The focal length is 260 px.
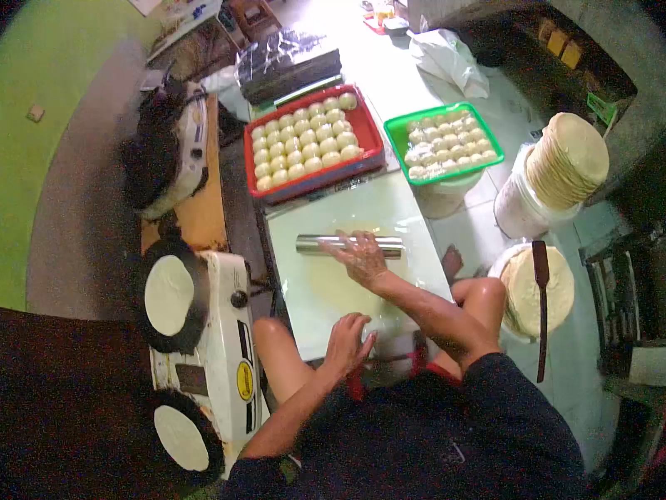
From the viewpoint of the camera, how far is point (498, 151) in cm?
66.6

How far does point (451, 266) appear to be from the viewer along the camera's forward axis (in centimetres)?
100.6

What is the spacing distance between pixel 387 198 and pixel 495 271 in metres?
0.398

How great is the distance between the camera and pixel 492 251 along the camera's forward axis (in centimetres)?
101.6

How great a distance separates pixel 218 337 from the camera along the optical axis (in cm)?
58.8

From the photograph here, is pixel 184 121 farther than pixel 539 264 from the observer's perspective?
Yes

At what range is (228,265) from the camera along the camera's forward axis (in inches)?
25.57

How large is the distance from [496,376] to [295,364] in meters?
0.457

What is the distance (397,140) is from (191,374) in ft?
3.105

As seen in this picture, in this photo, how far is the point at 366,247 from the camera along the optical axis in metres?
0.546

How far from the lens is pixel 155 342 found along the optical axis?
603 mm

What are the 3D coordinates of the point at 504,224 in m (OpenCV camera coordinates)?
(0.724, -0.107, 0.901)

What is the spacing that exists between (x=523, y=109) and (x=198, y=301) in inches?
69.82

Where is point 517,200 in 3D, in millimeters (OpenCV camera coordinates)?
(653, -174, 721)

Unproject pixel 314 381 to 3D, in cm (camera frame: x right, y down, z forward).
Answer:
(-3.7, 26.0, 45.8)

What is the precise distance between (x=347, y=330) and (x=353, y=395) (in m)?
0.139

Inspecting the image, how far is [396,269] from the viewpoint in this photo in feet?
1.952

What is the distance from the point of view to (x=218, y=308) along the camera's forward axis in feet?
1.971

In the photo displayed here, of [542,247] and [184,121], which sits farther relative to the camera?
[184,121]

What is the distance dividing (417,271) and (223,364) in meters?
0.532
